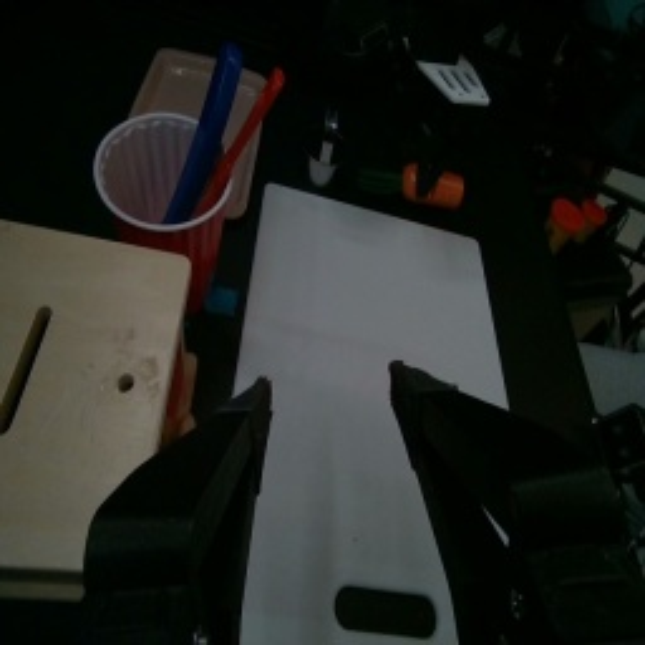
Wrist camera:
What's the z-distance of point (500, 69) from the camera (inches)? Looks like 31.6 in.
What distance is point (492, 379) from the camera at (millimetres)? Point (492, 379) sits about 440 mm away.
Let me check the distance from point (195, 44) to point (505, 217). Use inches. About 19.6 in, straight-line.
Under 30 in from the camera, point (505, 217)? yes
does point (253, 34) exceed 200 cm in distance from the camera no
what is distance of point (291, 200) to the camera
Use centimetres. 48.9 cm from the camera.
